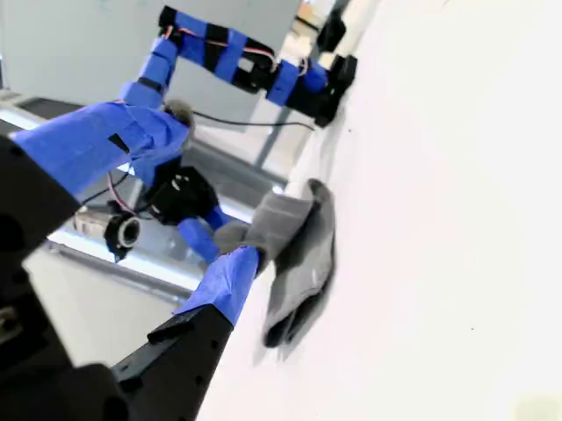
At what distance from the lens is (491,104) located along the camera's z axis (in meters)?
0.262

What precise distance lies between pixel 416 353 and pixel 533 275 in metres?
0.077

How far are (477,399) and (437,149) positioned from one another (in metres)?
0.187

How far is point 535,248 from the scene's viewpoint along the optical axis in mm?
175

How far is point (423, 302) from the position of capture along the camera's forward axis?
23.2 centimetres

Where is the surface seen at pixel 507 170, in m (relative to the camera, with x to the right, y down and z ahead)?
(0.121, -0.021, 0.216)

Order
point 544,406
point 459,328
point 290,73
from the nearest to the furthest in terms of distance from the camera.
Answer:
point 544,406 < point 459,328 < point 290,73

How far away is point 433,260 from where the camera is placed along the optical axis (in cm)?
24.1

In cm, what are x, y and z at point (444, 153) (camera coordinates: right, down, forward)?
(11.7, -4.1, 28.9)

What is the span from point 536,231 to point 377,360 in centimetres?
12.3

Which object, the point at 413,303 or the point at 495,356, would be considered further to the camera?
the point at 413,303

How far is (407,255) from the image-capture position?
27.1cm

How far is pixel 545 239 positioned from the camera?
0.172 metres

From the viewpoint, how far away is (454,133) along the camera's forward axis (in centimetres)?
29.0

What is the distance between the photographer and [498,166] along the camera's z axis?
0.225 m

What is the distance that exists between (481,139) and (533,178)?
0.066m

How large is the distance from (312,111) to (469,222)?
1.887 ft

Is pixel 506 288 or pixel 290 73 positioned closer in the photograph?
pixel 506 288

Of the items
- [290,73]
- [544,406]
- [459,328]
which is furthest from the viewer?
[290,73]

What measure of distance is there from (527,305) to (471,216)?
2.75 inches

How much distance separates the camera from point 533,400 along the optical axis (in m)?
0.146

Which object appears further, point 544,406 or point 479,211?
point 479,211

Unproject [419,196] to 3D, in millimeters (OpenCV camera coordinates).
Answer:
(100, -10, 293)
